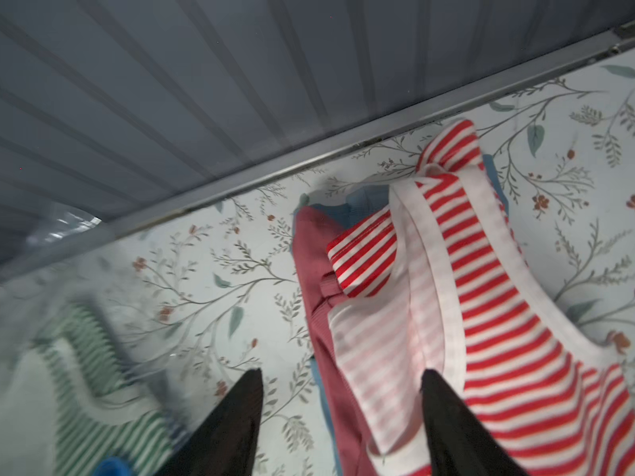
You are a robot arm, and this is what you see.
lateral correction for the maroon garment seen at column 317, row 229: 2.5 centimeters to the left
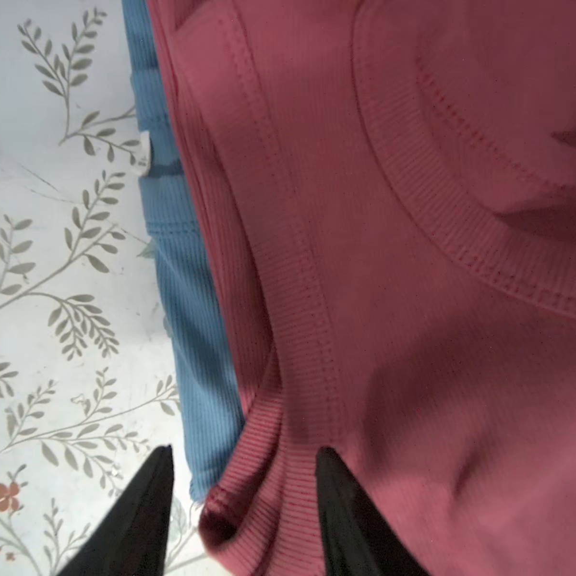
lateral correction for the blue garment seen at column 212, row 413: 1.4 centimeters to the left
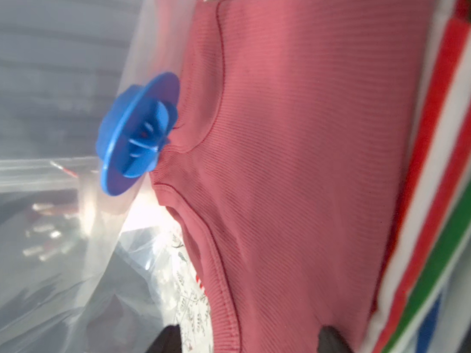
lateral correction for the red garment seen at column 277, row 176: 1.0 centimeters to the right
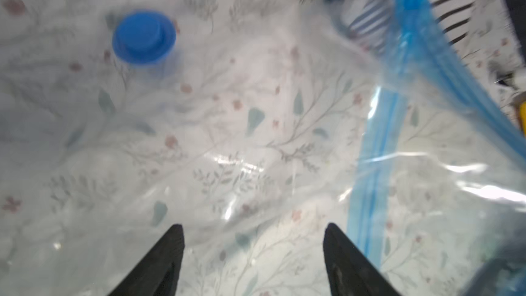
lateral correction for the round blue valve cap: 9.3 centimeters to the left
